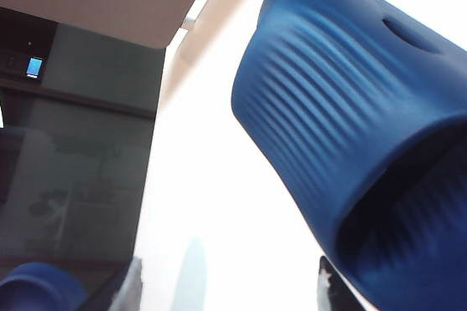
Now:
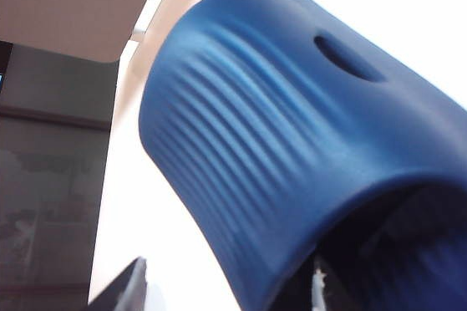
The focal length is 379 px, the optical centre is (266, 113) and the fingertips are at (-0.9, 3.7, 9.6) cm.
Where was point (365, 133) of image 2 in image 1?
[428, 87]
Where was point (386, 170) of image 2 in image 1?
[445, 111]
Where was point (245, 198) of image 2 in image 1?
[327, 139]
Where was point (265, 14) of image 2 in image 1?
[342, 0]
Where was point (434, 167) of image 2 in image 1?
out of view
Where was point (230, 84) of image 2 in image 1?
[319, 53]
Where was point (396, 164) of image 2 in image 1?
[453, 107]
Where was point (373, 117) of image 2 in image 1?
[431, 79]
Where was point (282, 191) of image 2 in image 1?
[361, 130]
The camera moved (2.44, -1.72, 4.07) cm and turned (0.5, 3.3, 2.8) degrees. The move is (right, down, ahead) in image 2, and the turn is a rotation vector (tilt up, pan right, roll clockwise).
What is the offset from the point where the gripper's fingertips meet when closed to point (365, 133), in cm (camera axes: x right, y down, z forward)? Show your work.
Same point in image 1: (428, 87)
Lens distortion: small
Corrected for the turn = (428, 87) rotated by (-0.5, -3.3, -2.8) degrees = (401, 84)
Disparity in y = 84 - 133 = -49 px
Pixels from centre = 84 - 113 = -29 px
Depth = (focal length * move down - pixels from centre * move ahead) / disparity = (379 * (-1.72) - (-29) * 4.07) / (-49) = (-651.88 - (-118.03)) / (-49) = -533.85 / (-49) = 10.9 cm
Right of the camera = (x - centre x) * depth / focal length = (365 - 266) * 10.9 / 379 = 2.8 cm
Down from the camera = (y - centre y) * depth / focal length = (133 - 113) * 10.9 / 379 = 0.6 cm
From the fingertips = (right, down, depth) - fingertips = (2.8, 0.6, 10.9) - (-0.9, 3.7, 9.6) = (3.7, -3.1, 1.3) cm
If I closed now, would that point be between the fingertips? no
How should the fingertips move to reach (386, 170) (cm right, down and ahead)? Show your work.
Same point in image 1: (445, 111)
Lens distortion: small
Corrected for the turn = (445, 111) rotated by (-0.5, -3.3, -2.8) degrees = (419, 106)
Disparity in y = 106 - 170 = -64 px
Pixels from centre = 106 - 113 = -7 px
Depth = (focal length * move down - pixels from centre * move ahead) / disparity = (379 * (-1.72) - (-7) * 4.07) / (-64) = (-651.88 - (-28.49)) / (-64) = -623.39 / (-64) = 9.7 cm
Right of the camera = (x - centre x) * depth / focal length = (386 - 266) * 9.7 / 379 = 3.1 cm
Down from the camera = (y - centre y) * depth / focal length = (170 - 113) * 9.7 / 379 = 1.5 cm
From the fingertips = (right, down, depth) - fingertips = (3.1, 1.5, 9.7) - (-0.9, 3.7, 9.6) = (4.0, -2.2, 0.1) cm
If I closed now, would that point be between the fingertips? no
